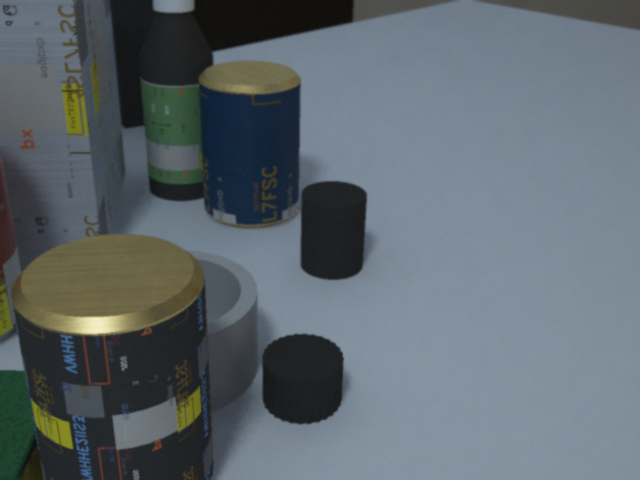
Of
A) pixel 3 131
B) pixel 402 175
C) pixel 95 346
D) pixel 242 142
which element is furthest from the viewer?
pixel 402 175

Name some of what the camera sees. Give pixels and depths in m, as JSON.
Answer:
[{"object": "bottle", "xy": [174, 100], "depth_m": 0.591}, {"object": "cap", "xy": [302, 378], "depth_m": 0.387}]

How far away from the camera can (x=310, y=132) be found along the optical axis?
783mm

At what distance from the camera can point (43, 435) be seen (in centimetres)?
31.3

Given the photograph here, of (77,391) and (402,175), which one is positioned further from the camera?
(402,175)

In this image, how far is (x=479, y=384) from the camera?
430 mm

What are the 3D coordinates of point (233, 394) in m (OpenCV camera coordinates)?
(-0.045, 0.081, 0.409)

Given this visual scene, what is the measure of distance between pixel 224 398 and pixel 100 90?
25.5cm

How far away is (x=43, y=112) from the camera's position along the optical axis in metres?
0.478

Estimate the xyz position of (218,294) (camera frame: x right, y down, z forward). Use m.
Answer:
(-0.058, 0.031, 0.452)

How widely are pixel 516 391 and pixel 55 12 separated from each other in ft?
1.104

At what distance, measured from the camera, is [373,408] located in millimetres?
410

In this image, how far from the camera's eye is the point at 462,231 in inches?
23.46

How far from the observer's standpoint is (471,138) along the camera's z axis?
78.0cm

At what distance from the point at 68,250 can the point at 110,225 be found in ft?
0.835

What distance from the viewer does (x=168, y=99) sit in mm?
591

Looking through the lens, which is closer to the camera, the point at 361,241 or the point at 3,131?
the point at 3,131

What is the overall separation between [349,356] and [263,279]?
101 millimetres
